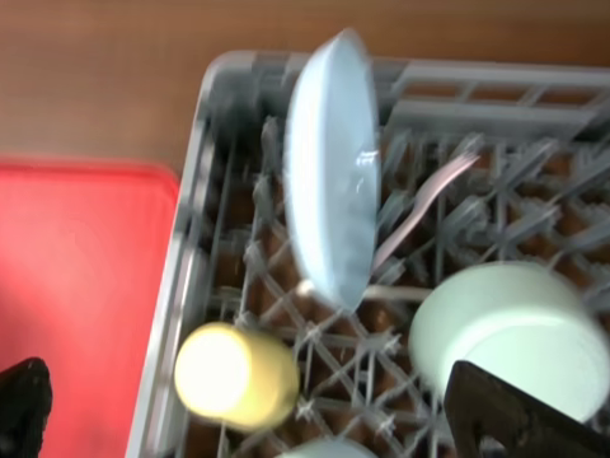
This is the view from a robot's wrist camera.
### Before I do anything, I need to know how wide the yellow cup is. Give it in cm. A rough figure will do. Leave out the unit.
6

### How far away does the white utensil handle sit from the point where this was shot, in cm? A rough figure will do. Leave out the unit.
32

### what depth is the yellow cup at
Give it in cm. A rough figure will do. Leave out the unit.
26

